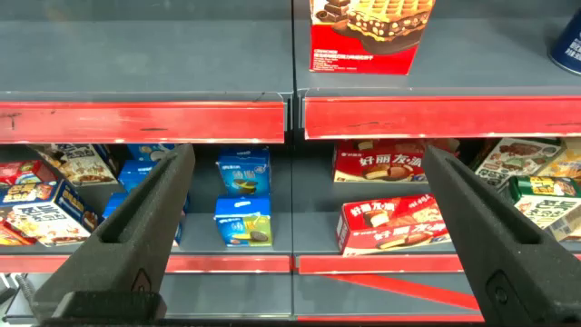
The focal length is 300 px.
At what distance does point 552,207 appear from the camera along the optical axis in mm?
514

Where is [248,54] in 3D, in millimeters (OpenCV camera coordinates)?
(-45, -117, 319)

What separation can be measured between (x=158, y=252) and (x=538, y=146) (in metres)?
0.684

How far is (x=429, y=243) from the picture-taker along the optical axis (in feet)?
1.935

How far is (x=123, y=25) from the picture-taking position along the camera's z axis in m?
0.361

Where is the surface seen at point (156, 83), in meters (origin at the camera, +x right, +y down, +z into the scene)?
(-0.132, -0.080, 0.291)

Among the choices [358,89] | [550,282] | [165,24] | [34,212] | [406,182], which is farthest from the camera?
[406,182]

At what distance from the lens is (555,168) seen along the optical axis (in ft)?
1.860

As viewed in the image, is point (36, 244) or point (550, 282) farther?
point (36, 244)

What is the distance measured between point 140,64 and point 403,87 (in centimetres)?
26.9

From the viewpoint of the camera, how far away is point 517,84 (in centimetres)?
27.9

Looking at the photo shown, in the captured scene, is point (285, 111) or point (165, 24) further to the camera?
point (165, 24)

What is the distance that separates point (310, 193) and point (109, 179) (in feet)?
1.615

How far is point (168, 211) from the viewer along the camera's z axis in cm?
9.6

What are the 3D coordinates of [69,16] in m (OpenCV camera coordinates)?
(-0.285, -0.190, 0.379)

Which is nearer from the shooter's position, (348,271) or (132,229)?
(132,229)

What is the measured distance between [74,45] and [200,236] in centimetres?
39.4

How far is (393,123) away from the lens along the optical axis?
29.3cm

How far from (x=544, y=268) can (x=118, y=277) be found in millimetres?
100

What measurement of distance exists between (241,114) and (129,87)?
0.114m

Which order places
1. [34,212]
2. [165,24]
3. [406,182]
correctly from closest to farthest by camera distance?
[165,24]
[34,212]
[406,182]

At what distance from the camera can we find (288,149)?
74.9 cm

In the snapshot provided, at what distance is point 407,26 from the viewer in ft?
0.844
